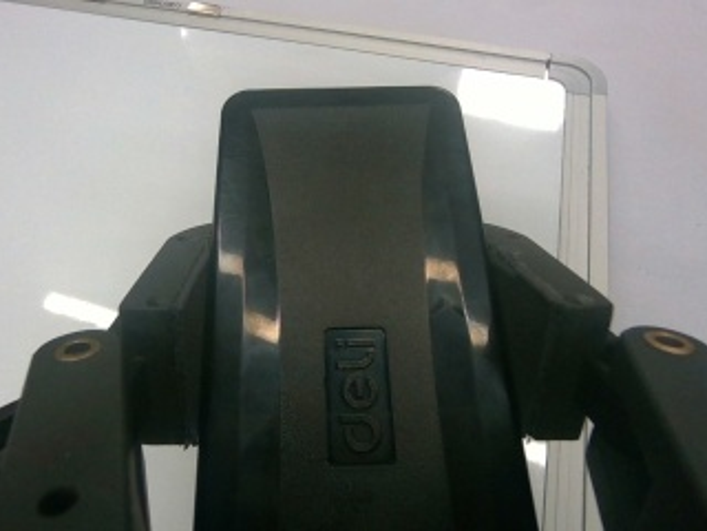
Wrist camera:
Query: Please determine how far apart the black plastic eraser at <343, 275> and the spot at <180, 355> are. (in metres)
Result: Roughly 0.029 m
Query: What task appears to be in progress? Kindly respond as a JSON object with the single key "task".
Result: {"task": "wiping a whiteboard with an eraser"}
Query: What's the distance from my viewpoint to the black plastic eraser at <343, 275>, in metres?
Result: Roughly 0.080 m
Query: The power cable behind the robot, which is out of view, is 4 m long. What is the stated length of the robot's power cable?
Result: The power cable is stated to be 4 m long.
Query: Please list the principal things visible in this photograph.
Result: Black eraser, whiteboard, gripper fingers, wall
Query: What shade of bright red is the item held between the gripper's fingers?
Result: The held item is not red; it is black.
